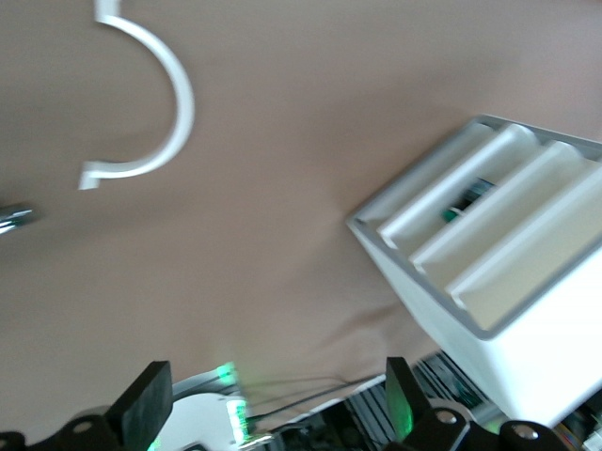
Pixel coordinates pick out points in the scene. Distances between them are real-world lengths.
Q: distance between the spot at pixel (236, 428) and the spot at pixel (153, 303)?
Roughly 0.327 m.

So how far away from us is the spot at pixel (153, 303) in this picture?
0.522 m from the camera.

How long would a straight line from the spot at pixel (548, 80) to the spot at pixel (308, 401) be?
0.766 m

